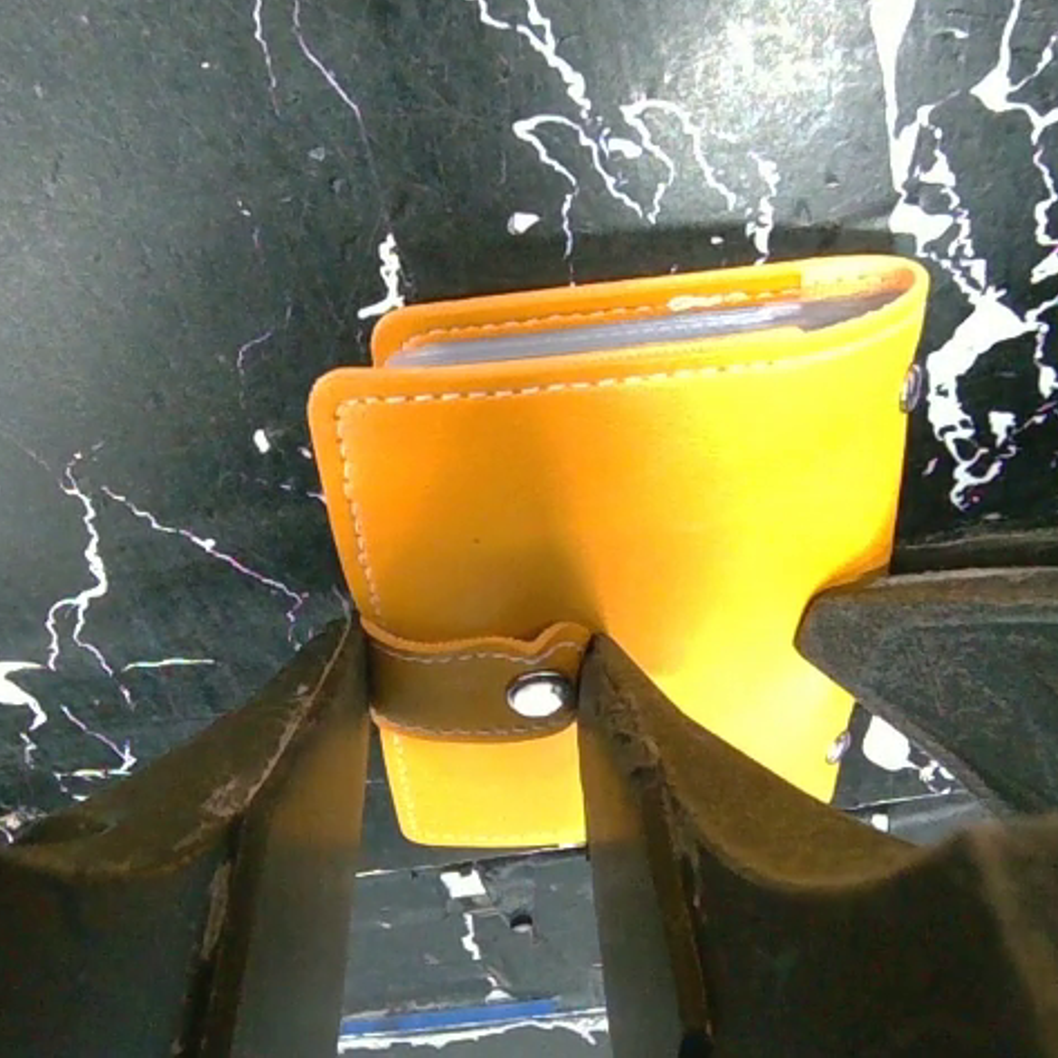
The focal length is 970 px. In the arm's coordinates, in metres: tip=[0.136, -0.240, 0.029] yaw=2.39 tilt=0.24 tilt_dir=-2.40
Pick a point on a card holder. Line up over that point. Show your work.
Card holder: pixel (607, 448)
Where the gripper would land: (472, 645)
Gap right in the picture ≈ 0.018 m
Gap up in the picture ≈ 0.037 m
Picture right, in the arm's axes = (cos(yaw), sin(yaw)) = (cos(2.39), sin(2.39)) = (-0.731, 0.683)
Picture up, in the arm's axes = (-sin(yaw), cos(yaw)) = (-0.683, -0.731)
Move = gap right × picture right + gap up × picture up = 0.018 × (-0.731, 0.683) + 0.037 × (-0.683, -0.731) = (-0.038, -0.015) m
New position = tip + move = (0.136, -0.240) + (-0.038, -0.015) = (0.098, -0.255) m
Length of the move = √((-0.038)² + (-0.015)²) = 0.041 m
Lined up to begin with (within 0.02 m)? 0.041 ≥ 0.02, so no
